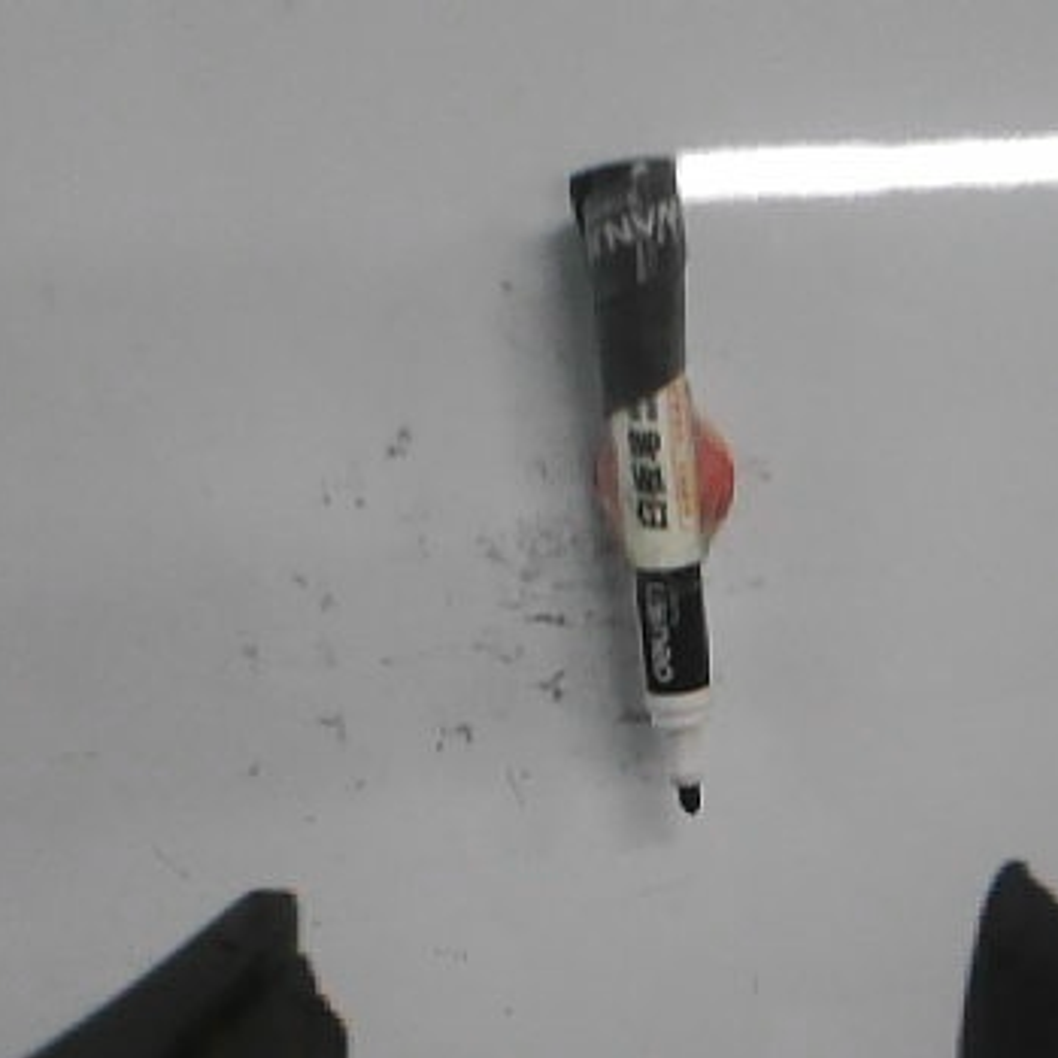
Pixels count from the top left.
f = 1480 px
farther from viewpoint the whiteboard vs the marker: the whiteboard
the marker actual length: 115 millimeters
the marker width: 17 millimeters
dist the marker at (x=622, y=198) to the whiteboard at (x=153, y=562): 130 millimeters
